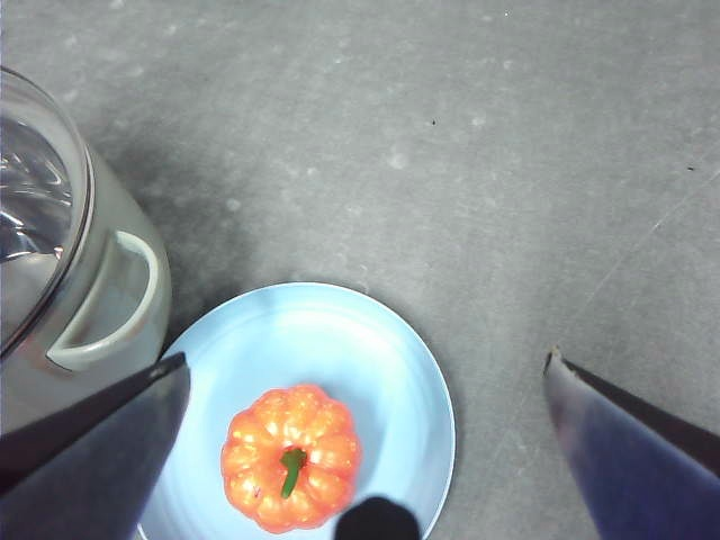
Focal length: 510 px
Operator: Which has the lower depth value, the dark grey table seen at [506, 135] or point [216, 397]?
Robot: point [216, 397]
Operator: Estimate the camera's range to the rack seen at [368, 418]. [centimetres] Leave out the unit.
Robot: no rack visible
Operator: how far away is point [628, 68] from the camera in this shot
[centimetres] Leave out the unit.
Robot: 49.5
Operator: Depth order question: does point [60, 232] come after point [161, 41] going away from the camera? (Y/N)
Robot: N
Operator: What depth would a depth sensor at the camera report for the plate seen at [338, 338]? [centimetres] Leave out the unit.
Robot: 35.9
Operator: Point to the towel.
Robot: towel not found
